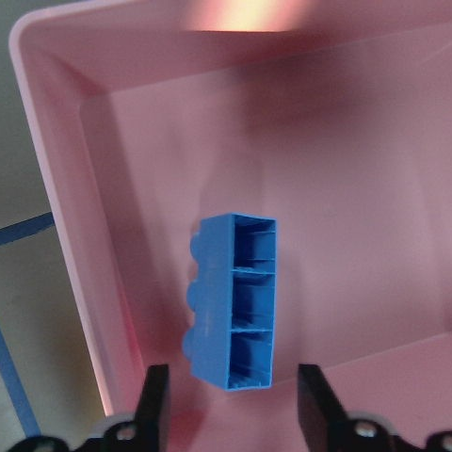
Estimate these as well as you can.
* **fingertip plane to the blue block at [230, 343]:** 8.1 centimeters
